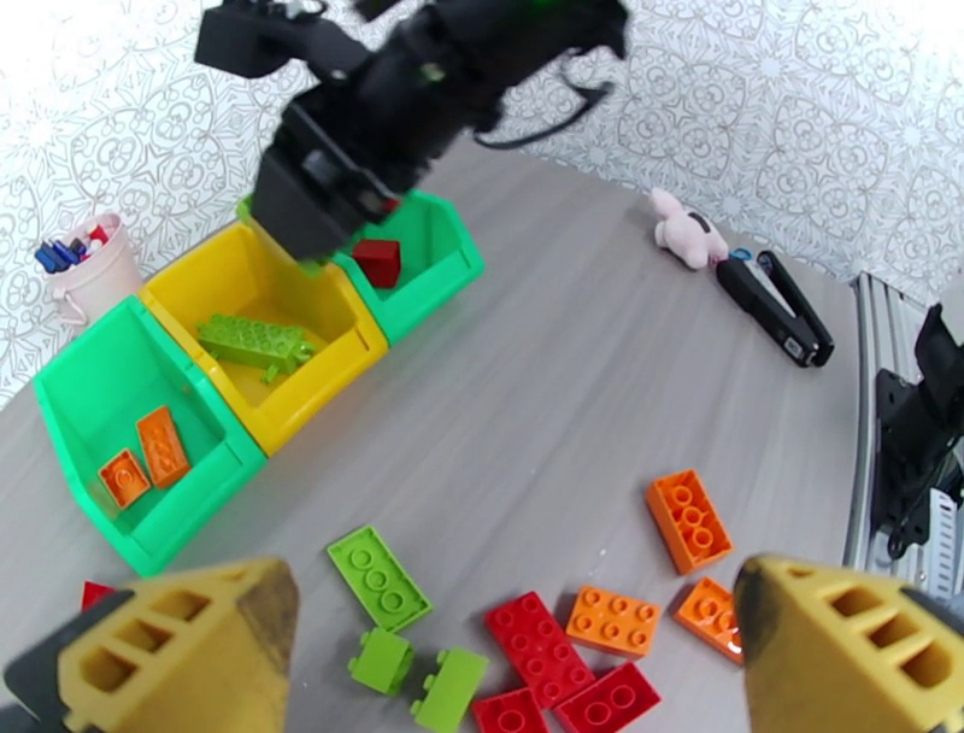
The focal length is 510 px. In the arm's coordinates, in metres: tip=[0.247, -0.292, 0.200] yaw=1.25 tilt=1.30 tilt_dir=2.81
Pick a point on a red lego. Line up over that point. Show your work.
Red lego: pixel (523, 627)
Spot straight below the gripper: (487, 697)
Offset right in the image: about 0.019 m
Offset up in the image: about 0.041 m
Image right, in the arm's axes = (cos(yaw), sin(yaw)) = (cos(1.25), sin(1.25)) = (0.315, 0.949)
Image up, in the arm's axes = (-sin(yaw), cos(yaw)) = (-0.949, 0.315)
Move = offset right * image right + offset up * image up = 0.019 * (0.315, 0.949) + 0.041 * (-0.949, 0.315) = (-0.033, 0.031) m
New position = tip + move = (0.247, -0.292) + (-0.033, 0.031) = (0.214, -0.261) m
Length of the move = sqrt((-0.033)^2 + 0.031^2) = 0.045 m
Lined up before moving (within 0.02 m)? 0.045 >= 0.02, so no
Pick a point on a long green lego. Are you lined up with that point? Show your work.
Long green lego: pixel (440, 714)
Spot straight below the gripper: (487, 697)
Offset right in the image: about -0.022 m
Offset up in the image: about -0.012 m
Image right, in the arm's axes = (cos(yaw), sin(yaw)) = (cos(1.25), sin(1.25)) = (0.315, 0.949)
Image up, in the arm's axes = (-sin(yaw), cos(yaw)) = (-0.949, 0.315)
Move = offset right * image right + offset up * image up = -0.022 * (0.315, 0.949) + (-0.012) * (-0.949, 0.315) = (0.004, -0.025) m
New position = tip + move = (0.247, -0.292) + (0.004, -0.025) = (0.251, -0.317) m
Length of the move = sqrt(0.004^2 + (-0.025)^2) = 0.025 m
Lined up (within 0.02 m)? 0.025 >= 0.02, so no
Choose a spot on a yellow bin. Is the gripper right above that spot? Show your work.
Yellow bin: pixel (235, 273)
Spot straight below the gripper: (487, 697)
Offset right in the image: about -0.230 m
Offset up in the image: about 0.300 m
Image right, in the arm's axes = (cos(yaw), sin(yaw)) = (cos(1.25), sin(1.25)) = (0.315, 0.949)
Image up, in the arm's axes = (-sin(yaw), cos(yaw)) = (-0.949, 0.315)
Move = offset right * image right + offset up * image up = -0.230 * (0.315, 0.949) + 0.300 * (-0.949, 0.315) = (-0.357, -0.124) m
New position = tip + move = (0.247, -0.292) + (-0.357, -0.124) = (-0.110, -0.416) m
Length of the move = sqrt((-0.357)^2 + (-0.124)^2) = 0.378 m
Lined up (within 0.02 m)? 0.378 >= 0.02, so no
